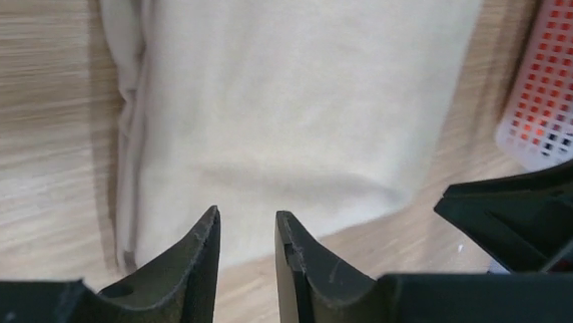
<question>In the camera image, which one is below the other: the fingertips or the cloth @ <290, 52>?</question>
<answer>The fingertips.</answer>
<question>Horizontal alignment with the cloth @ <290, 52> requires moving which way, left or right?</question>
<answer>Right.</answer>
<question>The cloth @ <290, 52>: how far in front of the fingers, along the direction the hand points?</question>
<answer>9.0 cm.</answer>
